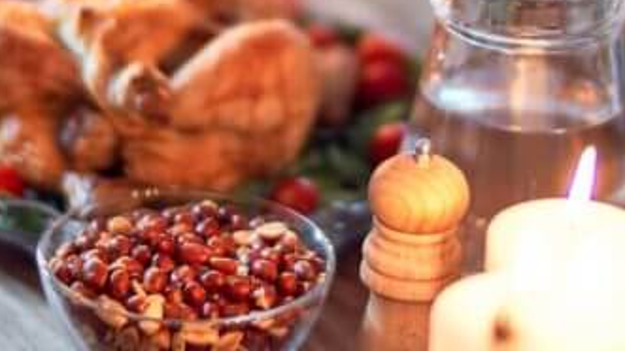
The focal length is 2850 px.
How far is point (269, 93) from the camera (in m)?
1.824
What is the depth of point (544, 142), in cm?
167.7
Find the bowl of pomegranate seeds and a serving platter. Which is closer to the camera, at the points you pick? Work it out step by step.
Bowl of pomegranate seeds: pixel (185, 272), depth: about 159.3 cm
Serving platter: pixel (40, 208), depth: about 175.7 cm
Compare the depths: 159.3 < 175.7
Answer: bowl of pomegranate seeds
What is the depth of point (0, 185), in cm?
181.8
